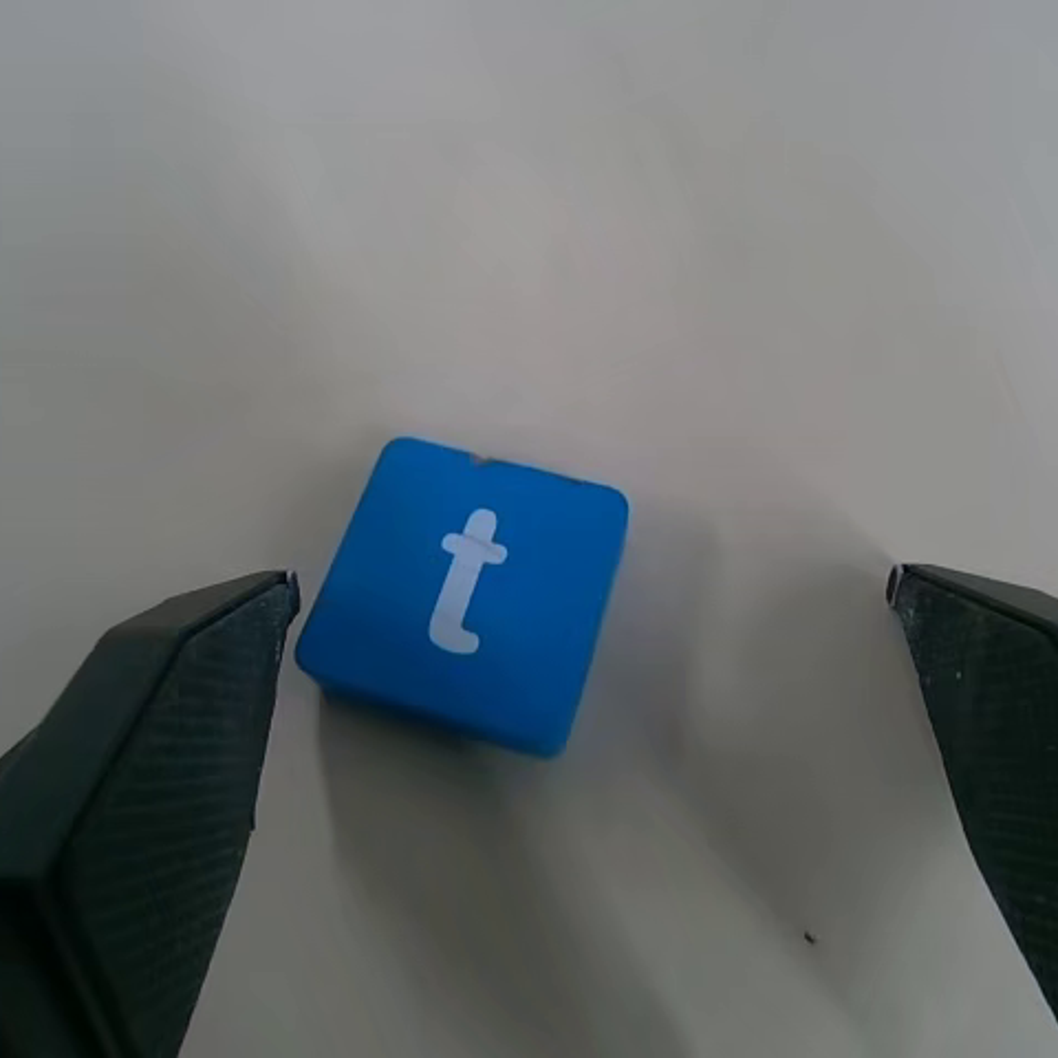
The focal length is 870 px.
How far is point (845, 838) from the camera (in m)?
0.10
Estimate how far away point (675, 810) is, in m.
0.10
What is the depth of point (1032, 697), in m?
0.07
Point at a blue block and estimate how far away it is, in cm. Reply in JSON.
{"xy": [461, 605], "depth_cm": 10.1}
